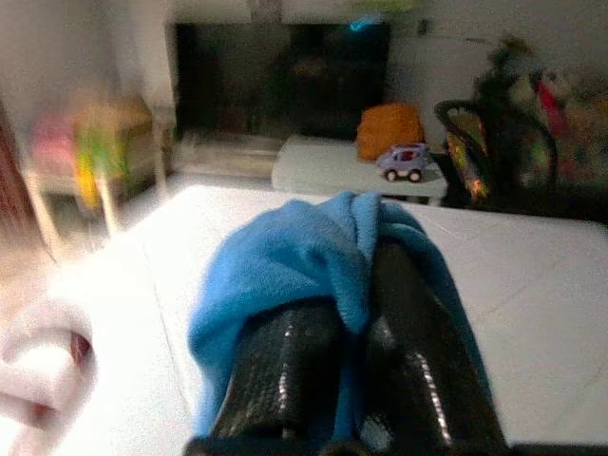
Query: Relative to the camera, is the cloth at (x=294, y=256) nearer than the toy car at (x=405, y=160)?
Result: yes
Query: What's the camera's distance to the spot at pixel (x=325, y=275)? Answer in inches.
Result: The camera is 2.6in from the spot at pixel (x=325, y=275).
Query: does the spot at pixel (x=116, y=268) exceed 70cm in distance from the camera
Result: no
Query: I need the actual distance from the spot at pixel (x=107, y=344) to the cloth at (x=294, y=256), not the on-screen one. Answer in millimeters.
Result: The distance is about 373mm.
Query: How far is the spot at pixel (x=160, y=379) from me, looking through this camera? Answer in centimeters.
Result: Roughly 34.1cm from the viewpoint.
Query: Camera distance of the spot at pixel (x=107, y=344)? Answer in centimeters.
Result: 37.3cm.
